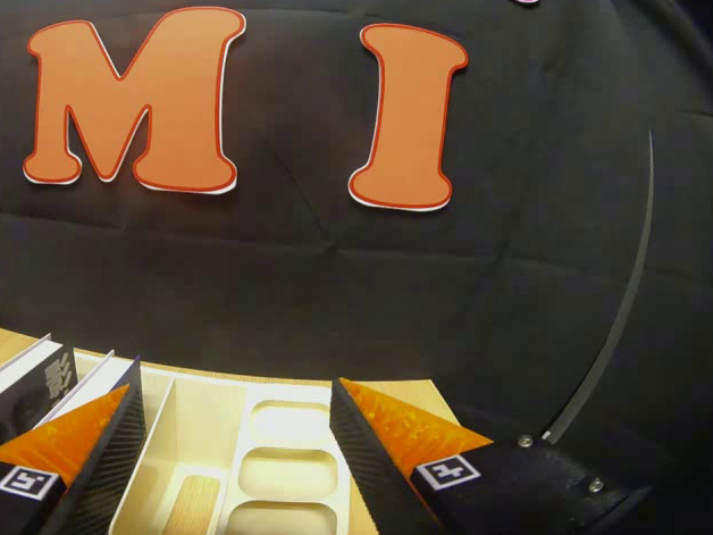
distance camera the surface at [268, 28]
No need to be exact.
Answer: 38 cm
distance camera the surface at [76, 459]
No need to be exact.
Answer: 7 cm
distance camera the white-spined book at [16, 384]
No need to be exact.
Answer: 18 cm
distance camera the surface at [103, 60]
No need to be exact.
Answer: 34 cm
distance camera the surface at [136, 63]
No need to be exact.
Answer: 35 cm
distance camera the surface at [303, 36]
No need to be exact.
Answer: 39 cm
